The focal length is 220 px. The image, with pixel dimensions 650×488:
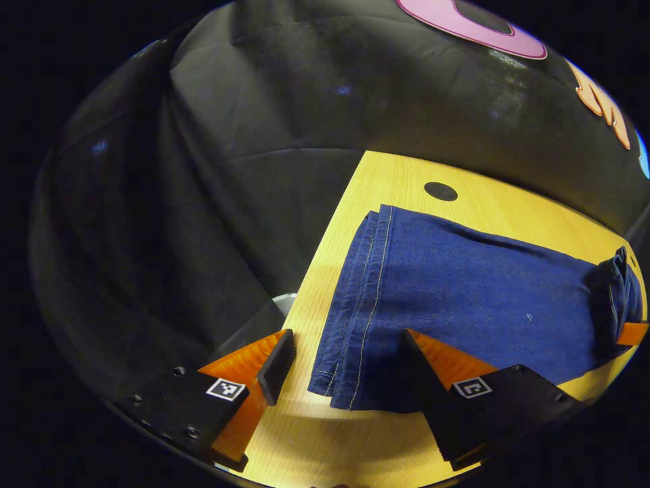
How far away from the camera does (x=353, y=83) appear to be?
0.798ft

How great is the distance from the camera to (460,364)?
0.267 feet

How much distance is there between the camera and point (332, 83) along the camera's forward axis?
250mm

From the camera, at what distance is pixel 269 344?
12.6 cm

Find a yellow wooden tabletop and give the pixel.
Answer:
(379, 440)

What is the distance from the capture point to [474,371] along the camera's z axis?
0.071 m
